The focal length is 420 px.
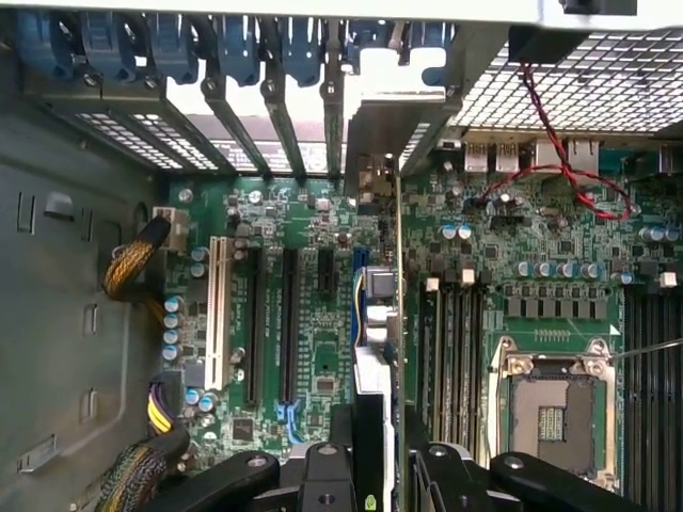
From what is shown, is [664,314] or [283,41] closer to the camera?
[283,41]

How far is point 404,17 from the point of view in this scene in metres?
0.10

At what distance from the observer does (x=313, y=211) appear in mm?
252

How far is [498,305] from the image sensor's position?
9.87 inches

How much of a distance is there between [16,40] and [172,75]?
0.152ft

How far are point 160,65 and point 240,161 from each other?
0.09 meters

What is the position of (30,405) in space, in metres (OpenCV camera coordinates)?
(-0.113, 0.053, 0.151)

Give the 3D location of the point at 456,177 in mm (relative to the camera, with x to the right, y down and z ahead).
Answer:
(70, -50, 253)

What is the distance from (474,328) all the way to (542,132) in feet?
0.37

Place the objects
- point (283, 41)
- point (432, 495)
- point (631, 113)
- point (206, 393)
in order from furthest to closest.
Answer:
point (206, 393) → point (631, 113) → point (283, 41) → point (432, 495)

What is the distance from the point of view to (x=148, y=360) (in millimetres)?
240

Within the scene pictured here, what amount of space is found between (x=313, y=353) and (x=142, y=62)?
171 mm

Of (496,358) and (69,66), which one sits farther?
(496,358)

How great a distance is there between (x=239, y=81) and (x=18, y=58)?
0.246 feet

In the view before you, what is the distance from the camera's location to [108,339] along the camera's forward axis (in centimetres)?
20.3

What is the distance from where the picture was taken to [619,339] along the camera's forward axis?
25.0cm

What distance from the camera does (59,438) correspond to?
0.551ft

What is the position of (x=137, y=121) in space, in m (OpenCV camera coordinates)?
(-0.079, -0.054, 0.161)

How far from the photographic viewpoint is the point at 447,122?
159mm

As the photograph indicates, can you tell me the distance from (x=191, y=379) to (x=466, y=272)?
0.17 metres

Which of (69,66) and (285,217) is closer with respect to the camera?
(69,66)

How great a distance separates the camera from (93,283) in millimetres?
190

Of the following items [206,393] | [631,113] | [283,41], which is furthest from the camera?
[206,393]
